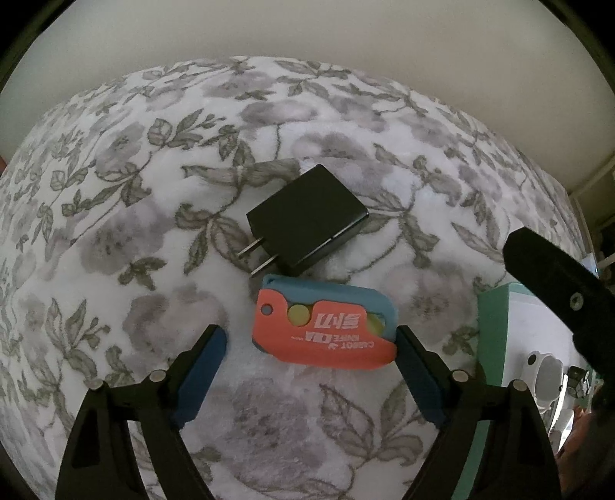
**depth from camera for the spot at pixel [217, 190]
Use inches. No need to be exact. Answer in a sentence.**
I'd estimate 5 inches.

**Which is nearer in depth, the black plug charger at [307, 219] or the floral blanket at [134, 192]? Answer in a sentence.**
That would be the black plug charger.

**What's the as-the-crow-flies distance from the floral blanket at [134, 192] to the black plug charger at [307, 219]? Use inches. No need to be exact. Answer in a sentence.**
I'd say 5 inches.

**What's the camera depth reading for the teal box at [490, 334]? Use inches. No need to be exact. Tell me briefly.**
5 inches.

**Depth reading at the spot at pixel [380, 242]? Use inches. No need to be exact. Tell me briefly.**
Estimated at 6 inches.

